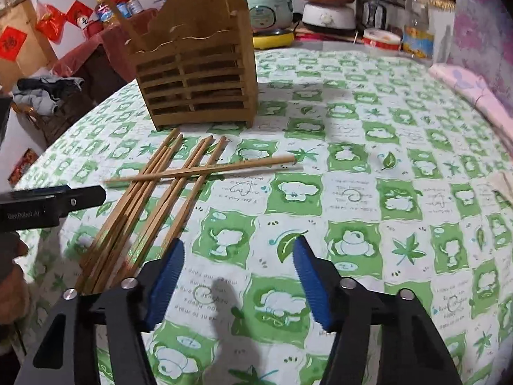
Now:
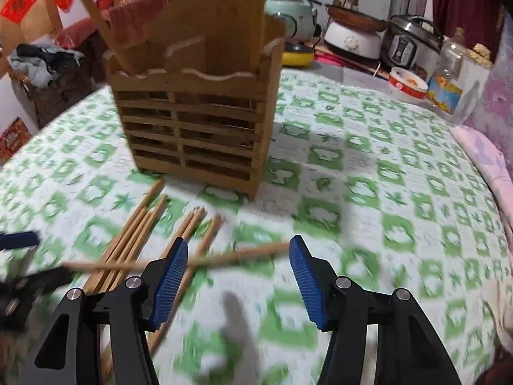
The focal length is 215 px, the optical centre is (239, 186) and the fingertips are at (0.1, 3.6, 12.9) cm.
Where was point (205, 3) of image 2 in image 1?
out of view
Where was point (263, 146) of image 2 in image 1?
[247, 79]
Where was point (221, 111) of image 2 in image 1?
[212, 58]
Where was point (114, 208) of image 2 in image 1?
[140, 154]
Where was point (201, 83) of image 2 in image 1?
[197, 42]
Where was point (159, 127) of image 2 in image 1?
[172, 83]
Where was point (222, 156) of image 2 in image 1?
[220, 92]
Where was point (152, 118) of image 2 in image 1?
[166, 78]
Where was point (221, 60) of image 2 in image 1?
[206, 32]
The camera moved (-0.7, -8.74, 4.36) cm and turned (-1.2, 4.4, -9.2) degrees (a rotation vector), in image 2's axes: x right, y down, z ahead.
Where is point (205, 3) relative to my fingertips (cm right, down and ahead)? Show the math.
In image 1: out of view, so can't triangulate
Depth ≈ 13.2 cm
Right of the camera ≈ -2.9 cm
Down from the camera ≈ -15.6 cm
From the fingertips = (right, down, depth) - fingertips = (-2.9, -15.6, 13.2) - (0.1, 3.6, 12.9) = (-3.0, -19.2, 0.3) cm
Between the fingers? no
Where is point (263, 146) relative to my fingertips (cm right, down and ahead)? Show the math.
In image 1: (247, 79)
Lens distortion: too large to triangulate
Depth ≈ 16.6 cm
Right of the camera = (x - centre x) * depth / focal length = (263 - 239) * 16.6 / 215 = 1.9 cm
Down from the camera = (y - centre y) * depth / focal length = (146 - 186) * 16.6 / 215 = -3.1 cm
From the fingertips = (right, down, depth) - fingertips = (1.9, -3.1, 16.6) - (0.1, 3.6, 12.9) = (1.8, -6.7, 3.7) cm
Between the fingers? no
